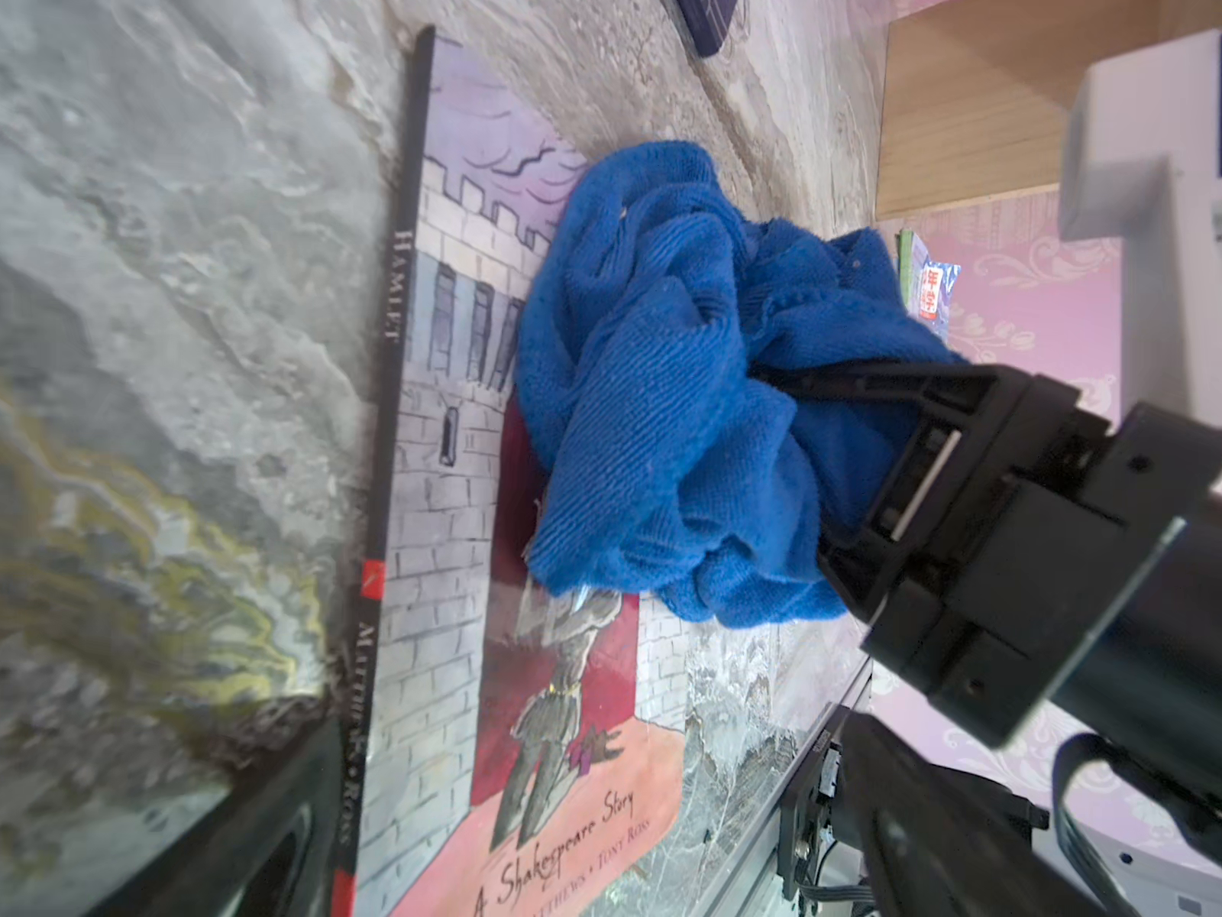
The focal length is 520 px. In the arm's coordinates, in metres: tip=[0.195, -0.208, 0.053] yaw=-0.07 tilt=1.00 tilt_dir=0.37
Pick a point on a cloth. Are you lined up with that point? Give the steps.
Cloth: pixel (693, 466)
Going straight down, the gripper lands at: (449, 673)
Gap right in the picture ≈ 0.041 m
Gap up in the picture ≈ 0.044 m
Picture right, in the arm's axes = (cos(yaw), sin(yaw)) = (cos(-0.07), sin(-0.07)) = (0.998, -0.070)
Picture up, in the arm's axes = (-sin(yaw), cos(yaw)) = (0.070, 0.998)
Move = gap right * picture right + gap up * picture up = 0.041 * (0.998, -0.070) + 0.044 * (0.070, 0.998) = (0.044, 0.041) m
Target = tip + move = (0.195, -0.208) + (0.044, 0.041) = (0.239, -0.167) m
Length of the move = sqrt(0.044^2 + 0.041^2) = 0.060 m
Lined up (within 0.02 m)? 0.060 >= 0.02, so no
